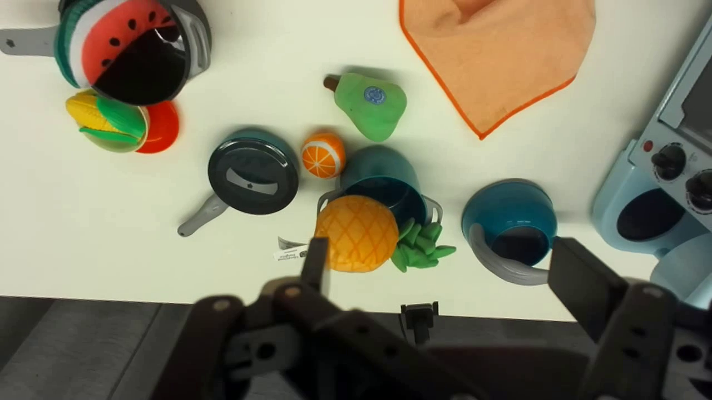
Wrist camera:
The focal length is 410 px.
Question: Would the toy seen at 369,98 go between two walls 3 centimeters apart? (yes/no)
Answer: no

Question: Looking at this picture, how long is the toy seen at 369,98? Round it.
Answer: 8 centimeters

